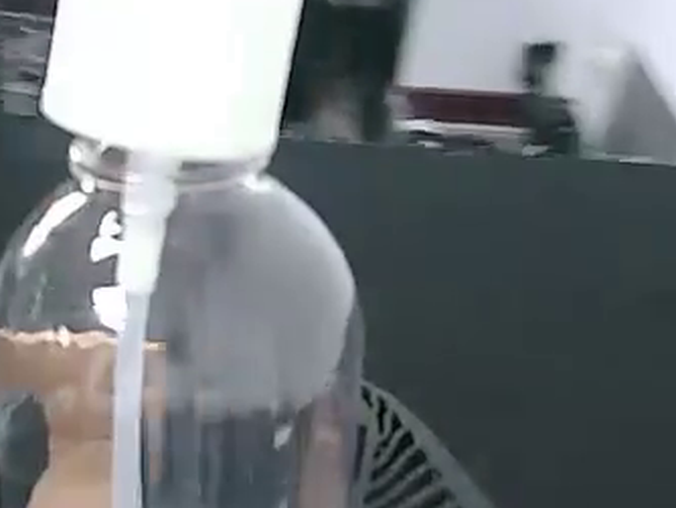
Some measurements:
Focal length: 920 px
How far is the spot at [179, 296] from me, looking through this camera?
Around 0.095m.

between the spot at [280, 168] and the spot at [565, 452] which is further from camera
Farther: the spot at [280, 168]

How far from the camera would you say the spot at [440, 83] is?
Its depth is about 1.860m.

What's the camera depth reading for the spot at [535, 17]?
Somewhere near 1.738m.

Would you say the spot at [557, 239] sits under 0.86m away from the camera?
yes

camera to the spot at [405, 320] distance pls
Looks like 0.353m.

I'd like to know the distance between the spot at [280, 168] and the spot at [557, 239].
Estimated: 0.123m.

